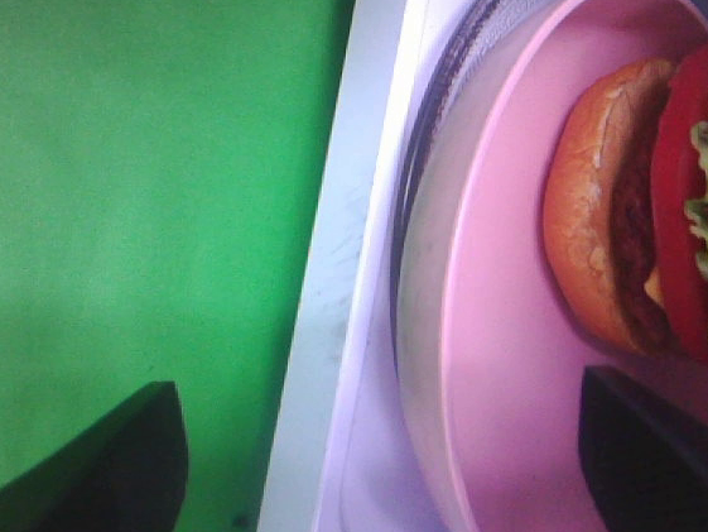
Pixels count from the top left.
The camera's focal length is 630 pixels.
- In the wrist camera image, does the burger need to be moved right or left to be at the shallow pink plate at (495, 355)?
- left
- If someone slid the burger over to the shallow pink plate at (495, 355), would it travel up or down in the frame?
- down
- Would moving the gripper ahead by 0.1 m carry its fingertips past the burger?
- yes
